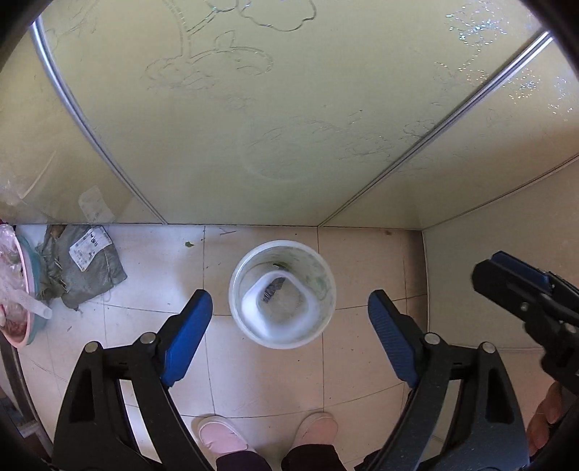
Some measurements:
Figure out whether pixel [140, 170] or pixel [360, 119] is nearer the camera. pixel [360, 119]
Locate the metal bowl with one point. can't see any metal bowl
